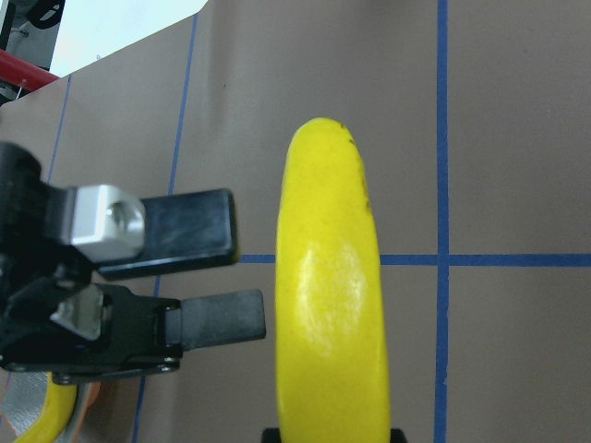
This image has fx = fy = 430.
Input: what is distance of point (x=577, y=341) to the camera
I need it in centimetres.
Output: approx. 31.4 centimetres
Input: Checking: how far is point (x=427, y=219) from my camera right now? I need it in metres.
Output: approx. 0.399 metres
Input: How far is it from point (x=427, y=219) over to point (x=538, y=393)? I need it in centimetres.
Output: approx. 16.5 centimetres
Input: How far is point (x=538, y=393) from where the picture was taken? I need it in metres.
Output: approx. 0.321 metres
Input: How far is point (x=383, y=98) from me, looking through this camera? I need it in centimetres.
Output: approx. 45.4 centimetres
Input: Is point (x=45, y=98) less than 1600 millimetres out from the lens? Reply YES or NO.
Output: YES
